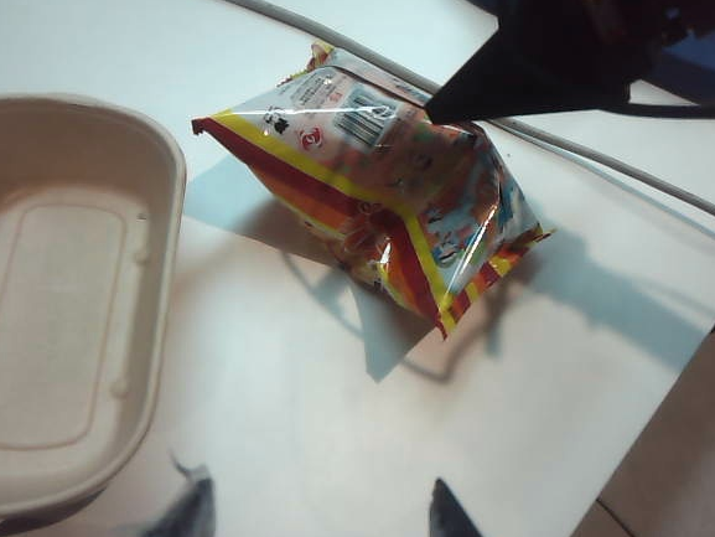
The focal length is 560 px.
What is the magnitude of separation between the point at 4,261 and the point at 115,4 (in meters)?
0.196

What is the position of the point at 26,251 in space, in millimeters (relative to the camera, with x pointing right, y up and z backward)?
(-165, 9, -287)

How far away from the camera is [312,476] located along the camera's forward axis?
273mm

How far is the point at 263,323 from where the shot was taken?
303 mm

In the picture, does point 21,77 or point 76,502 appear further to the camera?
point 21,77

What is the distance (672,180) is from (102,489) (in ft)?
1.411

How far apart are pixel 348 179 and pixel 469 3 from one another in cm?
28.0

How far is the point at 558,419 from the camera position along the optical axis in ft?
1.039

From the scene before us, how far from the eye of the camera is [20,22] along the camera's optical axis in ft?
1.166

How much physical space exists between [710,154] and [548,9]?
1.117ft

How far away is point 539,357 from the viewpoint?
1.090ft

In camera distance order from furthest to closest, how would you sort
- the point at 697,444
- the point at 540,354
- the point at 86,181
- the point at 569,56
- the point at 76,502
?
the point at 697,444 → the point at 540,354 → the point at 86,181 → the point at 76,502 → the point at 569,56

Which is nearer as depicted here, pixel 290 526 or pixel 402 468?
pixel 290 526

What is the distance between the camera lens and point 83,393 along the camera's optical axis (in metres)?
0.263

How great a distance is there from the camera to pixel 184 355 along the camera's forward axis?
0.938 ft

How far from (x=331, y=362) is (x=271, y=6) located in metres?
0.265

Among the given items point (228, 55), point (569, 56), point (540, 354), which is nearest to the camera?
point (569, 56)

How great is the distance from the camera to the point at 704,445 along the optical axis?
103.0 cm

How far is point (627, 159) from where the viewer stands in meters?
0.429

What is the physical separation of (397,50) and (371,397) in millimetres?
264

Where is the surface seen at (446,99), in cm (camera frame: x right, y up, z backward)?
(3.8, 7.2, -24.0)

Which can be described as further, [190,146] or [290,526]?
[190,146]

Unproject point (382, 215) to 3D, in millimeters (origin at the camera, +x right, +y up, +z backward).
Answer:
(13, 27, -288)
